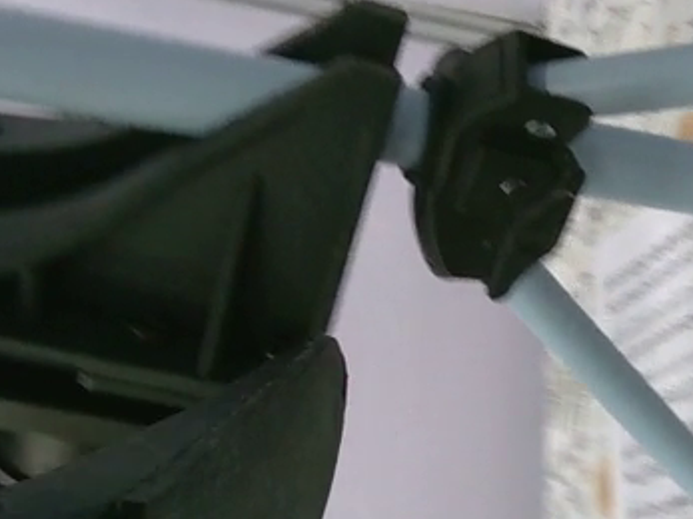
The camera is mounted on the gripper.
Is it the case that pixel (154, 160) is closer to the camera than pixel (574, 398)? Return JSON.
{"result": true}
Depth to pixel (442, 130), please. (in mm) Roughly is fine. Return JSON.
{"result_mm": 185}
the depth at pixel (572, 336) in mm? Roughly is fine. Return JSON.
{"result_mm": 207}
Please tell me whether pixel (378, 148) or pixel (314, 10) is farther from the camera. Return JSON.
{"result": "pixel (314, 10)"}
